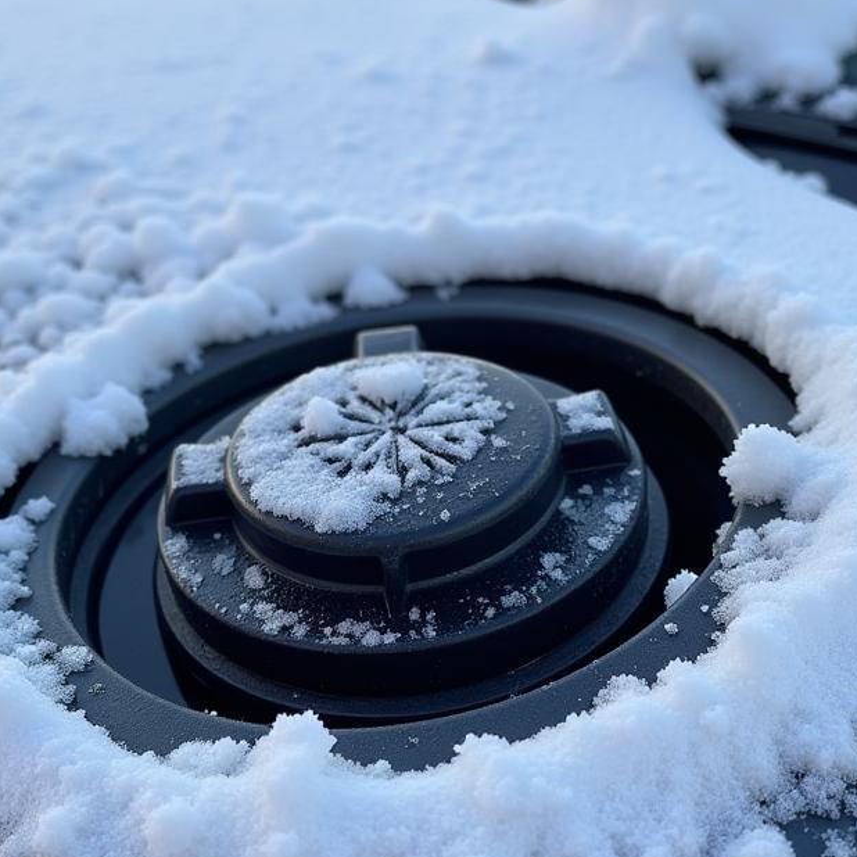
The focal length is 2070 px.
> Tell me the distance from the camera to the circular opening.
Approx. 0.439 meters.
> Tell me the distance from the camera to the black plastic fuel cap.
Approx. 0.352 meters.
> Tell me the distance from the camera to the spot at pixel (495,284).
Approx. 0.450 meters.
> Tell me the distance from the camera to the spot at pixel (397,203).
Approx. 0.476 meters.
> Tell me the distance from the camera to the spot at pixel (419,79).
Approx. 0.541 meters.
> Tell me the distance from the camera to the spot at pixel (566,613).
Approx. 0.358 meters.
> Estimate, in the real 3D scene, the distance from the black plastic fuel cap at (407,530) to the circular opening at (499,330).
Approx. 0.099 meters.
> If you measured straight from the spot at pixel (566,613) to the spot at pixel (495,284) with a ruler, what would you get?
Approx. 0.116 meters.
